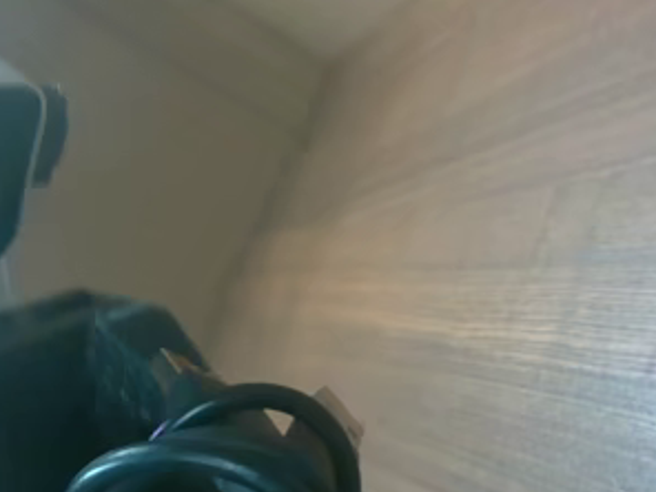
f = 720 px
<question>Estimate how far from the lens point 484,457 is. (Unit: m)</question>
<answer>0.358 m</answer>
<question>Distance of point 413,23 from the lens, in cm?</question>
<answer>77.2 cm</answer>
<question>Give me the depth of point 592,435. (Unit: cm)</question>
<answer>30.5 cm</answer>
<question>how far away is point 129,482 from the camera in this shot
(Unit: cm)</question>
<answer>9.4 cm</answer>
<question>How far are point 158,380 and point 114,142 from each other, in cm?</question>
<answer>82.0 cm</answer>
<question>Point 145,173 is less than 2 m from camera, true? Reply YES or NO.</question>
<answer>YES</answer>
